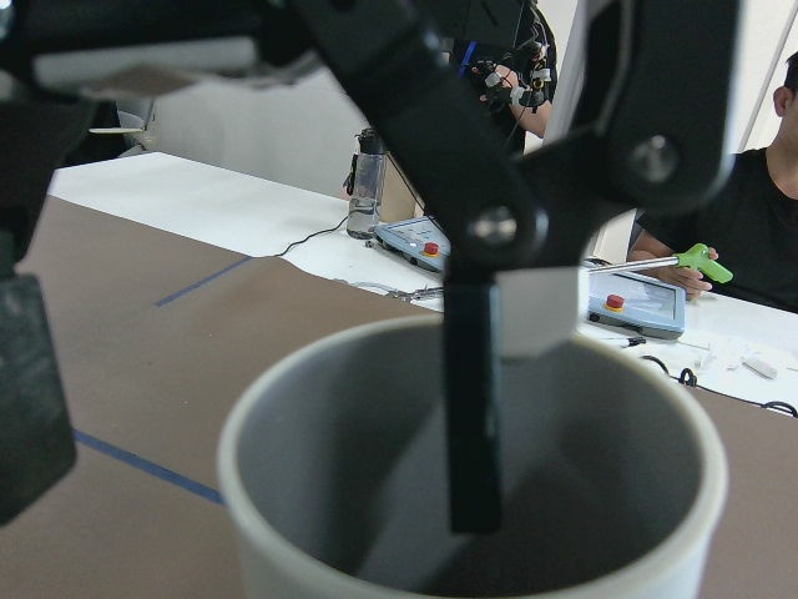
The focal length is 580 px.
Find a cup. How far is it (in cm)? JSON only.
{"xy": [333, 443], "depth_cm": 14.1}
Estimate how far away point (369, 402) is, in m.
0.147
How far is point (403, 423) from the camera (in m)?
0.152
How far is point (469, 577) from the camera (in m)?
0.156
